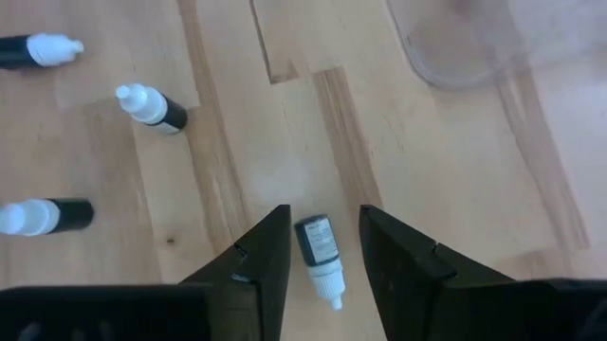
I need the distance from the fingertips to the small dark bottle at <318, 243>. [millimetres] Digits only.
Answer:
50
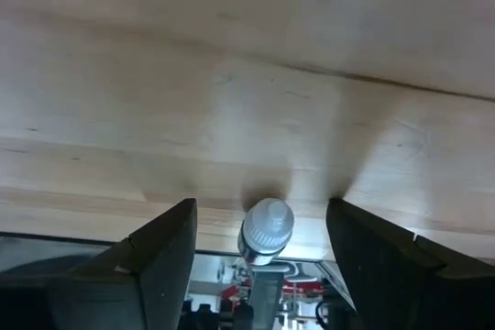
I need the distance from the fingertips to the white cap at <267, 227>. [millimetres] Digits only.
Answer:
10
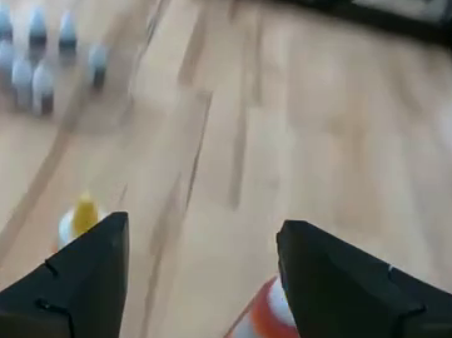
I need the distance from the fingertips to the orange bottle at <262, 327>. [millimetres] Digits only.
Answer:
146
